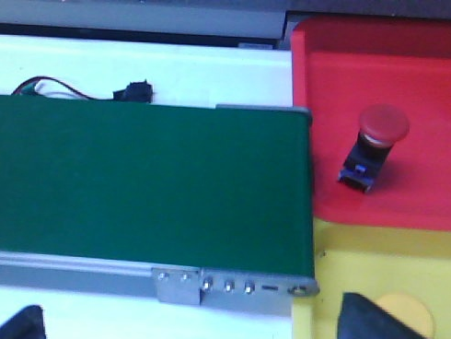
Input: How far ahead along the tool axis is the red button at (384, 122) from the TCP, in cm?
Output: 26.0
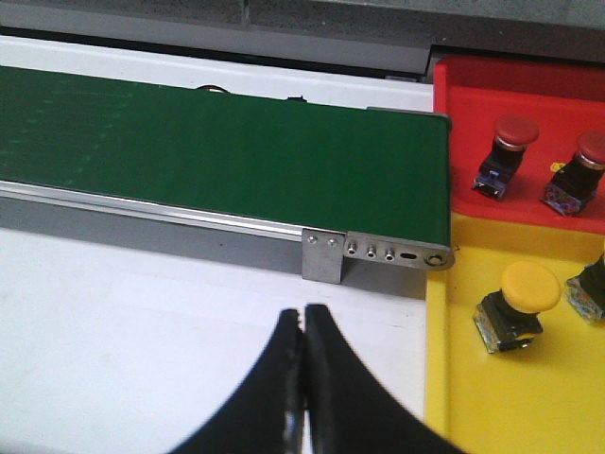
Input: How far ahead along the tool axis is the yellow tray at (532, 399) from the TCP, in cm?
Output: 17.3
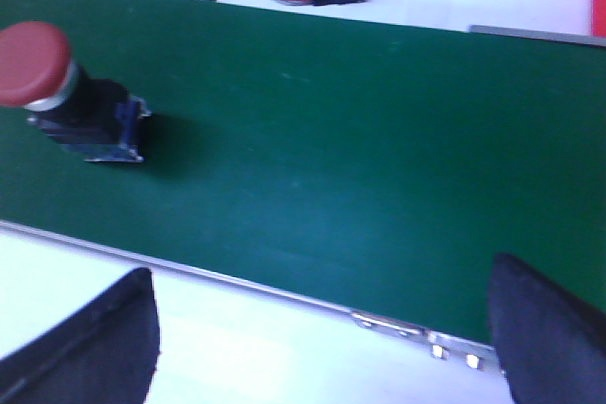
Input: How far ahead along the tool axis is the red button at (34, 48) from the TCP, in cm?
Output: 9.5
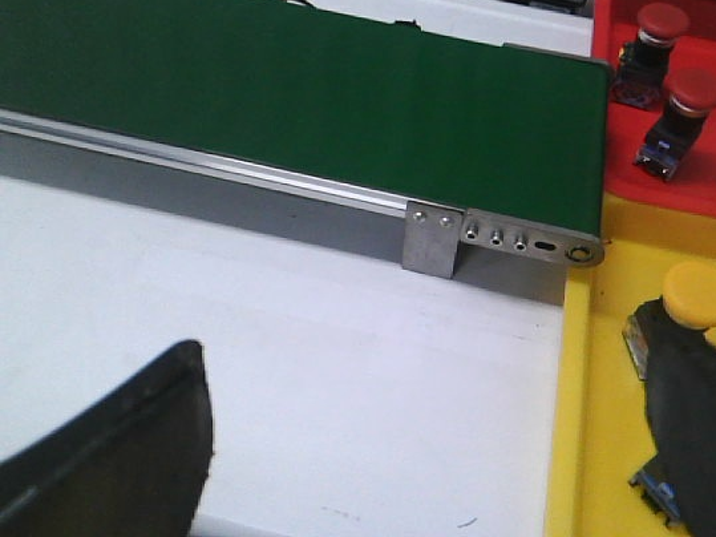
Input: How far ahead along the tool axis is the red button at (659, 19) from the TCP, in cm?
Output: 39.7
